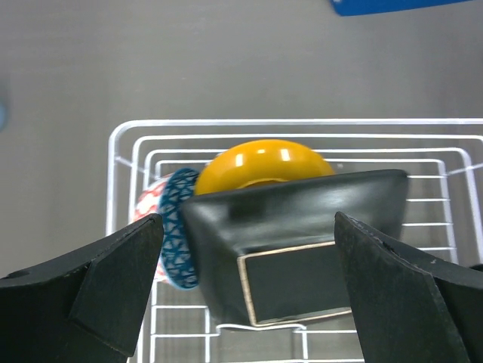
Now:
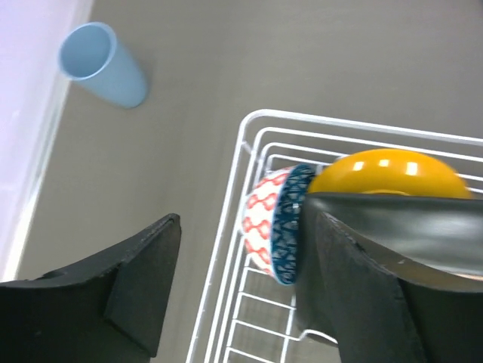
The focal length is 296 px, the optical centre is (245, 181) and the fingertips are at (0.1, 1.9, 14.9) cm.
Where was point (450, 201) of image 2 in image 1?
[324, 179]
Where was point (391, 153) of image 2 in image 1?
[263, 143]
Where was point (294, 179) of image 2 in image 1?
[181, 183]
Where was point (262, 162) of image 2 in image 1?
[148, 171]
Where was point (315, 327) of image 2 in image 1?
[228, 321]
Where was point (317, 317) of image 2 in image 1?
[227, 311]
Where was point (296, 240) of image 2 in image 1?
[188, 245]
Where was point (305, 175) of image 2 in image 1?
[190, 178]
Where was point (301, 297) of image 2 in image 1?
[209, 296]
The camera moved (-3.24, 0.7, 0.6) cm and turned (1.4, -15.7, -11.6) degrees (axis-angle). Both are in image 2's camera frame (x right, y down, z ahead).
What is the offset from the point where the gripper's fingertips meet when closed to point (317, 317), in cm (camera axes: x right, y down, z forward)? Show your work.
Same point in image 1: (227, 311)
Lens distortion: small
With the camera's turn undone = (227, 311) rotated by (-1.4, 15.7, 11.6) degrees = (281, 323)
Shift in x = 281 - 317 = -36 px
Pixels from centre = 281 - 245 = 36 px
Depth = (focal length * move right - pixels from centre * move ahead) / shift = (296 * (-3.24) - 36 * 0.6) / (-36) = (-959.04 - 21.6) / (-36) = -980.64 / (-36) = 27.2 cm
Right of the camera = (x - centre x) * depth / focal length = (317 - 245) * 27.2 / 296 = 6.6 cm
Down from the camera = (y - centre y) * depth / focal length = (317 - 181) * 27.2 / 296 = 12.5 cm
Offset = (right, down, depth) - fingertips = (6.6, 12.5, 27.2) - (0.1, 1.9, 14.9) = (6.5, 10.6, 12.3) cm
If I closed now, would that point be between the fingertips? no
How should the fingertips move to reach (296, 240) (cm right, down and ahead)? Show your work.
Same point in image 1: (188, 245)
Lens distortion: small
With the camera's turn undone = (188, 245) rotated by (-1.4, 15.7, 11.6) degrees = (257, 247)
Shift in x = 257 - 296 = -39 px
Pixels from centre = 257 - 245 = 12 px
Depth = (focal length * move right - pixels from centre * move ahead) / shift = (296 * (-3.24) - 12 * 0.6) / (-39) = (-959.04 - 7.2) / (-39) = -966.24 / (-39) = 24.8 cm
Right of the camera = (x - centre x) * depth / focal length = (296 - 245) * 24.8 / 296 = 4.3 cm
Down from the camera = (y - centre y) * depth / focal length = (240 - 181) * 24.8 / 296 = 4.9 cm
Offset = (right, down, depth) - fingertips = (4.3, 4.9, 24.8) - (0.1, 1.9, 14.9) = (4.2, 3.0, 9.9) cm
If I closed now, would that point be between the fingertips? no
